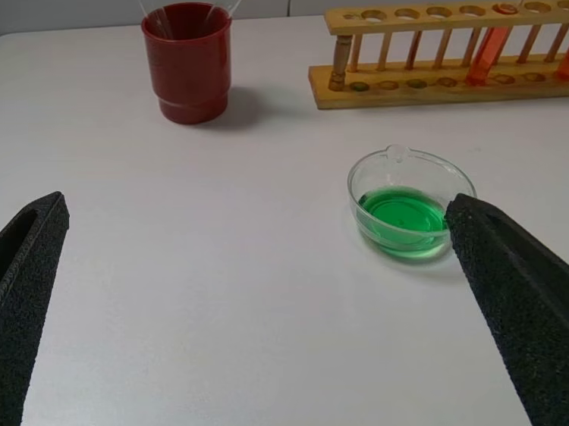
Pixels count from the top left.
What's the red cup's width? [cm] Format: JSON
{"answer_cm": 7.4}
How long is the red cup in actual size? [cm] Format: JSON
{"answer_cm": 11.7}
